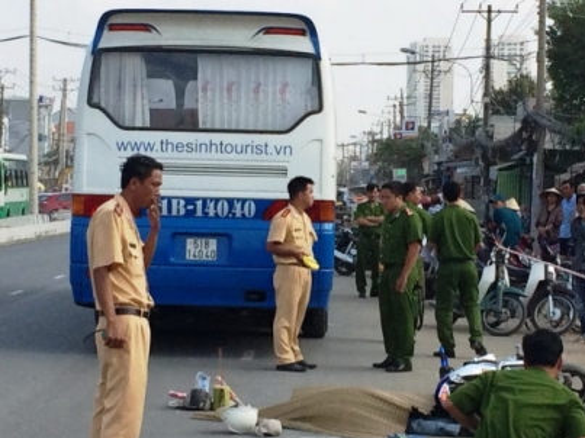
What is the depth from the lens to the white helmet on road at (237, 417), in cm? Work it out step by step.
Edge pixels: (221, 417), (258, 417)
Actual size across the view: about 26.9 cm
Size in the image = 258 - 221 = 37 px
Focal length: about 1290 px
Depth = focal length * actual size / size in the image = 1290 * 26.9 / 37 = 937.9 cm
